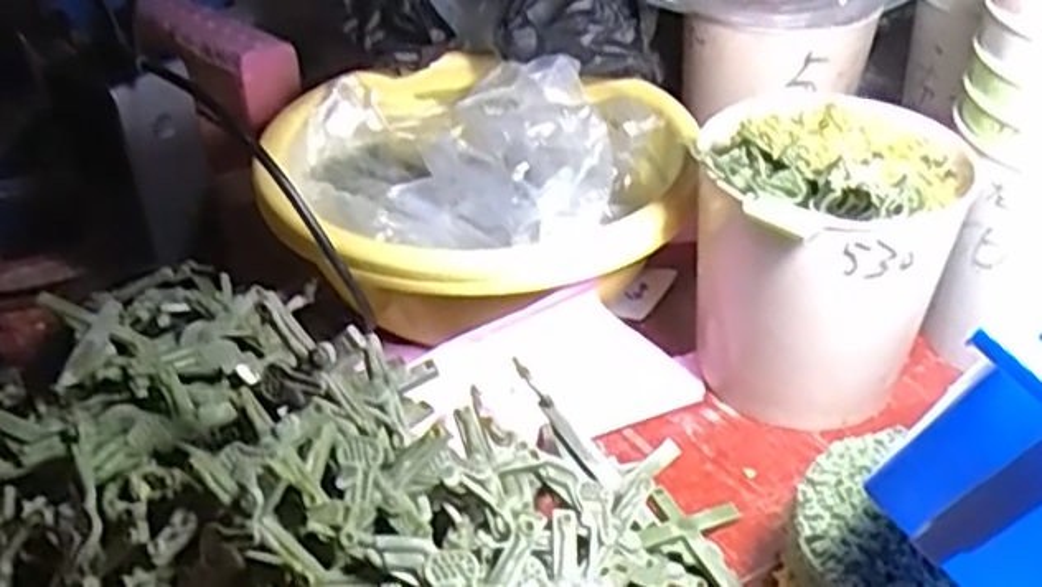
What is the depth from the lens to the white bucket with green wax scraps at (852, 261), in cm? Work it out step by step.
Edge pixels: (829, 94), (829, 430)
Real span parallel to the image plane: about 15.2 cm
Span in pixels = 430 - 94 = 336 px
Focal length: about 960 px
Distance from the camera = focal length * real span / span in pixels = 960 * 15.2 / 336 = 43.4 cm
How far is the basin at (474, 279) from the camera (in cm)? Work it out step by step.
Edge pixels: (261, 216), (698, 126)
Real span parallel to the image plane: about 23.4 cm
Span in pixels = sqrt((698 - 261)^2 + (216 - 126)^2) = 446 px
Distance from the camera = focal length * real span / span in pixels = 960 * 23.4 / 446 = 50.4 cm
